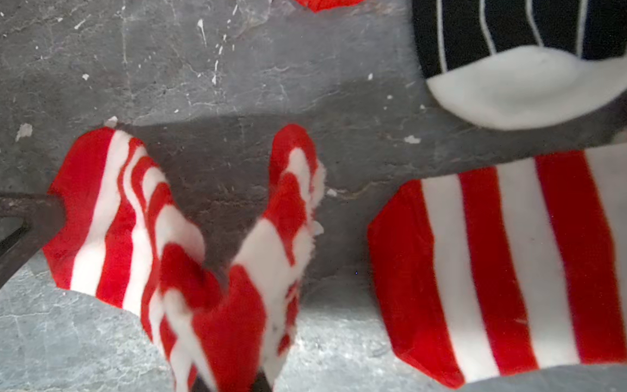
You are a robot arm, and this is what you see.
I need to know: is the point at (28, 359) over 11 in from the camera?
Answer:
no
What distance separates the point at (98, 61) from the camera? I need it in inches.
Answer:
That's 6.5 in.
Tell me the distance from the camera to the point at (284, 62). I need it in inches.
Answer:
It's 6.6 in away.
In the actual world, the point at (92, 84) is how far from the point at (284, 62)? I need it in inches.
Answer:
~3.9 in
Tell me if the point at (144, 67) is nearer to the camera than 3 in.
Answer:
no
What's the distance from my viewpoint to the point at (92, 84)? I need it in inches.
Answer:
Its depth is about 6.5 in.
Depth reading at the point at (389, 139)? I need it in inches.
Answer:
Estimated at 6.8 in.
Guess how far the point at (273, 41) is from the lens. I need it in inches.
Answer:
Depth: 6.6 in.
